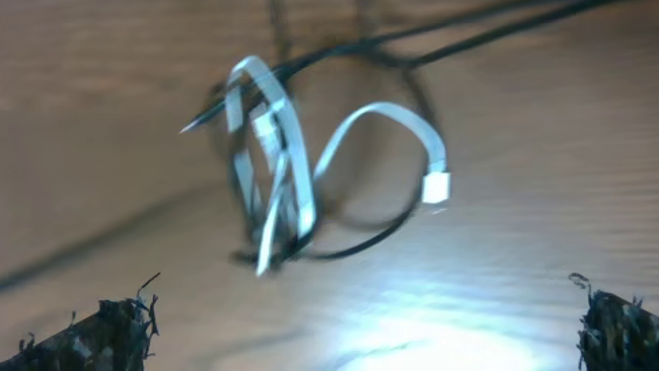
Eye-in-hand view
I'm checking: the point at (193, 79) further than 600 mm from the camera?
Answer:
No
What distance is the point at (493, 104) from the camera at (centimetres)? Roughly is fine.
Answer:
Roughly 26 cm from the viewpoint.
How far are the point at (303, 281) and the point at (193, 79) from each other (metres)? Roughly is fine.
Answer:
About 0.17 m apart.
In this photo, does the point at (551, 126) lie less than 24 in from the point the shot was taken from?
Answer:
Yes
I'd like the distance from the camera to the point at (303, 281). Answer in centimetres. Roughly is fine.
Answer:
About 31 cm from the camera.
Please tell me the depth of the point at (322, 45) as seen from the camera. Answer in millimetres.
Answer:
299 mm.
